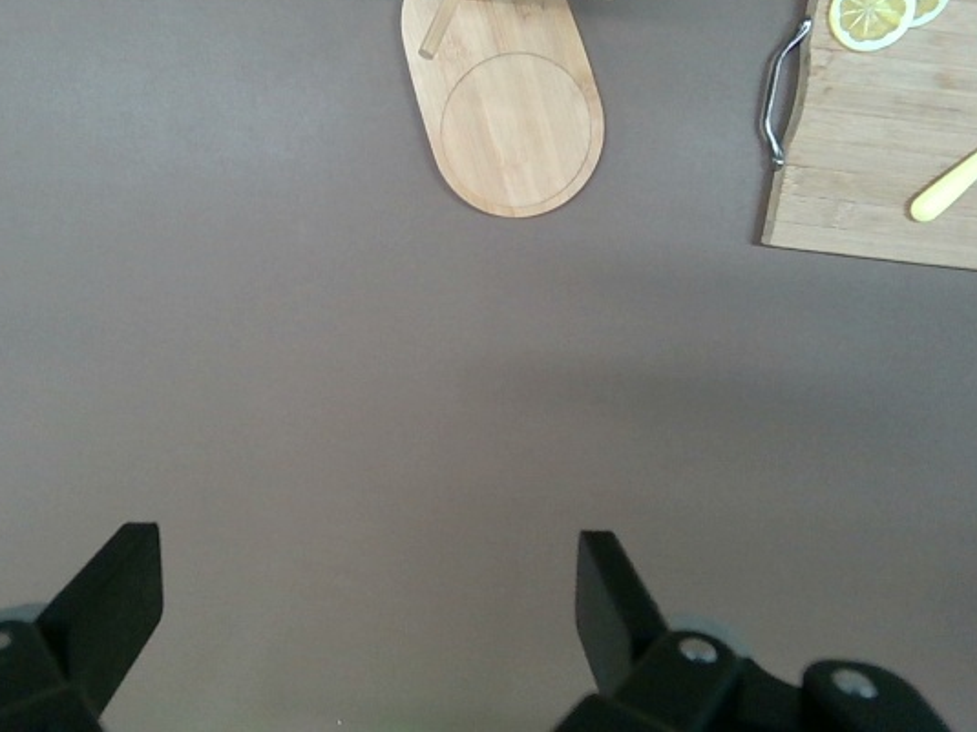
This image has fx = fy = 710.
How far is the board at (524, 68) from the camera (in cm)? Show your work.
Actual size ≈ 13.5 cm
Edges: (418, 102), (584, 50)
Apparent size = √((584 − 418)² + (102 − 50)²) = 174 px
Depth = focal length × actual size ÷ apparent size = 710 × 13.5 ÷ 174 = 55.1 cm
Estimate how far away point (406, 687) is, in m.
0.657
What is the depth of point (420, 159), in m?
0.573
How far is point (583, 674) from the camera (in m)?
0.652
